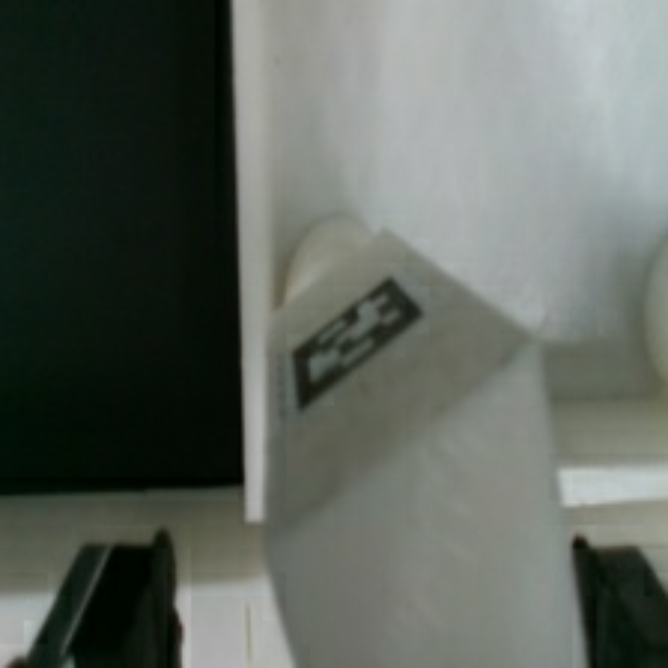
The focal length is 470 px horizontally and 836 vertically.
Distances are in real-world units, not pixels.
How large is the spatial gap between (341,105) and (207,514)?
0.080m

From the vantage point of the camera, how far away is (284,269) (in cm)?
14.3

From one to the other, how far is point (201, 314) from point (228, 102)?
3.7 centimetres

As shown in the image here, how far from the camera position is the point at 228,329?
0.482 feet

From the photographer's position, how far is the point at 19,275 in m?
0.139

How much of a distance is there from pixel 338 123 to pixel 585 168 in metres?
0.076

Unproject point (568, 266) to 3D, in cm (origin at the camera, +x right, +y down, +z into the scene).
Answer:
(7.3, -1.1, 15.0)

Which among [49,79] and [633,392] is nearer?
[49,79]

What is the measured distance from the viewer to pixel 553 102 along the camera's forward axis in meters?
0.140

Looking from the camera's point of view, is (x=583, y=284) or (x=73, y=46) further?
(x=583, y=284)

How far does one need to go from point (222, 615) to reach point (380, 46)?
10.1 cm

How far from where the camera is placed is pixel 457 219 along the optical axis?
145 mm

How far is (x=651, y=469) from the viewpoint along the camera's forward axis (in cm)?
13.9

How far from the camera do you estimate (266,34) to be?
13.1cm

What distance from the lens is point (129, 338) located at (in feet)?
0.476

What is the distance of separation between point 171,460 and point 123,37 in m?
0.073

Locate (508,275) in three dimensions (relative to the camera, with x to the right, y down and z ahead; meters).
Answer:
(0.054, -0.009, 0.149)

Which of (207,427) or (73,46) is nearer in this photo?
(73,46)

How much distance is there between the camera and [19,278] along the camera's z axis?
0.139 m

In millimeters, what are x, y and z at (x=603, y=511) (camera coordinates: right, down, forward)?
(69, 27, 123)

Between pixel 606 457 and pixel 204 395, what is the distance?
11.7 cm
